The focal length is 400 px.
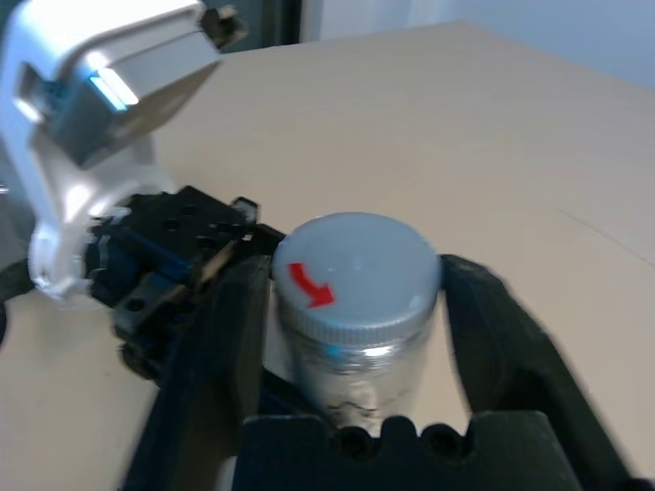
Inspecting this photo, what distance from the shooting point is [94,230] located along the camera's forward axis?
0.157 metres

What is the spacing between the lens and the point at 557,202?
487 millimetres

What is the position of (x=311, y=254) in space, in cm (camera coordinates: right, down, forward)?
(-0.3, 0.3, 12.4)

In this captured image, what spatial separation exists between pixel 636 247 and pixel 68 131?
52.8 centimetres

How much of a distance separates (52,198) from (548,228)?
0.462m

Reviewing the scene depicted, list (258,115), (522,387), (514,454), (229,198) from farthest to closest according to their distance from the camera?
(258,115) → (229,198) → (522,387) → (514,454)

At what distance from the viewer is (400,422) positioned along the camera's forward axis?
0.063 m

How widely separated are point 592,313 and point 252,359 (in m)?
0.371

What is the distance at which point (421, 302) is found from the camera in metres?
0.116

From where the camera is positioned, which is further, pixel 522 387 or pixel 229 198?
pixel 229 198

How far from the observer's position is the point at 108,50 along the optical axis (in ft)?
0.354

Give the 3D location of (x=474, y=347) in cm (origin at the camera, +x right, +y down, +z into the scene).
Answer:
(3.8, 2.5, 10.1)

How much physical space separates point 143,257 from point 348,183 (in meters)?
0.345

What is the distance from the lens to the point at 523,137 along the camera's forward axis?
0.611 metres

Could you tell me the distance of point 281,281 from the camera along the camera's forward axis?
0.120m

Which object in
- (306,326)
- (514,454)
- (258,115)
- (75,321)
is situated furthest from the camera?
(258,115)

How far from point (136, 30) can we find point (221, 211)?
3.10 inches

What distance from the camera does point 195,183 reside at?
44.7 cm

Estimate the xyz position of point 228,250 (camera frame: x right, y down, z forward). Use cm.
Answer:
(-3.9, 0.2, 16.9)

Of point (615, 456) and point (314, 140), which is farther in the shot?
point (314, 140)

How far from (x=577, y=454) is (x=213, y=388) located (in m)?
0.066

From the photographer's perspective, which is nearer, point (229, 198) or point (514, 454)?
point (514, 454)

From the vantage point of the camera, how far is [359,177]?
0.486 metres
